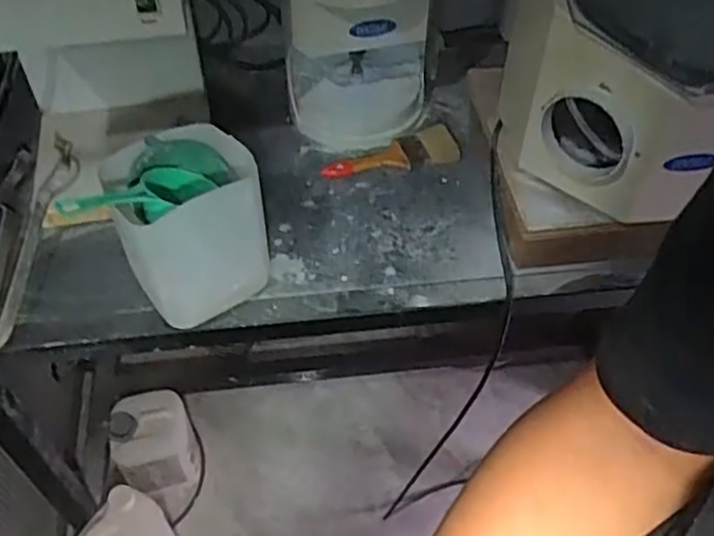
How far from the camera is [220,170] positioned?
2.582 ft

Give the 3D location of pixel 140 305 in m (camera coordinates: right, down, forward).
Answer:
(-0.257, 0.045, 0.826)

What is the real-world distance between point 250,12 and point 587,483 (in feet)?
3.040

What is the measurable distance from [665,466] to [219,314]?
0.558 metres

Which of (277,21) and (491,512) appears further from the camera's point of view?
(277,21)

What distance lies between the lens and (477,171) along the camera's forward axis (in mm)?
960

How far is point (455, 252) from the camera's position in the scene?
89.3 centimetres

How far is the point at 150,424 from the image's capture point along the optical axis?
1.278m

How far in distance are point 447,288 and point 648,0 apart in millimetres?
376

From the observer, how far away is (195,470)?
137.2cm

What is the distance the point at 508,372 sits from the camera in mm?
1459

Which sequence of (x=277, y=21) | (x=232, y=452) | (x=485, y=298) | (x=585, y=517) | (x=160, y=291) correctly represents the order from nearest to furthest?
(x=585, y=517) → (x=160, y=291) → (x=485, y=298) → (x=277, y=21) → (x=232, y=452)

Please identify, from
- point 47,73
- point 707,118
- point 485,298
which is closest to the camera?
point 707,118

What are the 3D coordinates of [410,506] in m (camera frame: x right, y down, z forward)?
(0.106, 0.476, 1.395)

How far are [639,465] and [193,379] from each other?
3.543 feet

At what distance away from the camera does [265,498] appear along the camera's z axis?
140.0 centimetres

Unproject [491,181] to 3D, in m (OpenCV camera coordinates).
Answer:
(0.182, -0.117, 0.944)

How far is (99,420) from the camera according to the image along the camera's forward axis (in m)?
1.322

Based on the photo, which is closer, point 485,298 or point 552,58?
point 552,58

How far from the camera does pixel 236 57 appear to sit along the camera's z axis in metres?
1.147

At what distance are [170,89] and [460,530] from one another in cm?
79.6

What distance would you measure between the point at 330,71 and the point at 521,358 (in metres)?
0.748
